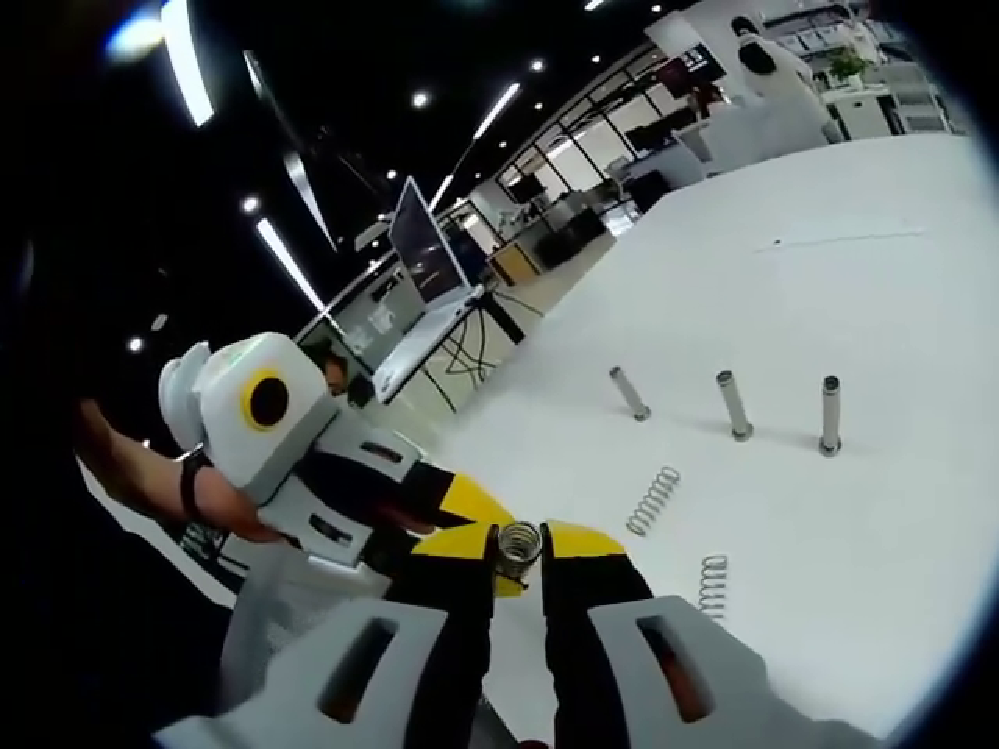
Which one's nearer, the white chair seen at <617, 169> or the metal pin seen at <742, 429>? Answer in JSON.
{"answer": "metal pin"}

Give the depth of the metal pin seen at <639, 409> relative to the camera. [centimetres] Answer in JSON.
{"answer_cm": 28.3}

